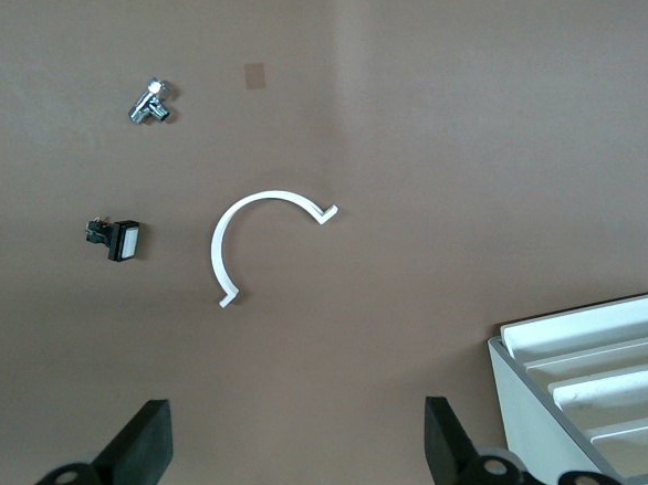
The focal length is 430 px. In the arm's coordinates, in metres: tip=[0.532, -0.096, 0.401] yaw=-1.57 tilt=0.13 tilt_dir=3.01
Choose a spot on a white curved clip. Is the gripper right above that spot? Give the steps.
White curved clip: at (320, 214)
Spot straight below the gripper: (324, 225)
Offset right in the picture ≈ -0.005 m
Offset up in the picture ≈ 0.015 m
Picture right, in the arm's axes = (cos(yaw), sin(yaw)) = (cos(-1.57), sin(-1.57)) = (0.001, -1.000)
Picture up, in the arm's axes = (-sin(yaw), cos(yaw)) = (1.000, 0.001)
Move = offset right · picture right + offset up · picture up = -0.005 · (0.001, -1.000) + 0.015 · (1.000, 0.001) = (0.015, 0.005) m
Target = tip + move = (0.532, -0.096) + (0.015, 0.005) = (0.547, -0.091) m
Distance to move = √(0.015² + 0.005²) = 0.016 m
Lined up (within 0.02 m)? 0.016 < 0.02, so yes
